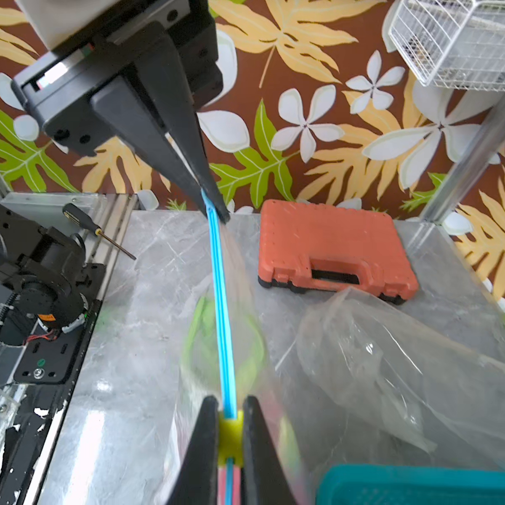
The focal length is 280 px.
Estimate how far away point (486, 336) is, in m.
0.481
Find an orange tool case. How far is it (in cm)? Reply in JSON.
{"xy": [328, 248], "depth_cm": 51.6}
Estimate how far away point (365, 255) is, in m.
0.509
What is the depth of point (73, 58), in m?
0.129
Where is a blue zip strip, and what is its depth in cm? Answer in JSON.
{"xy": [232, 398], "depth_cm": 9.0}
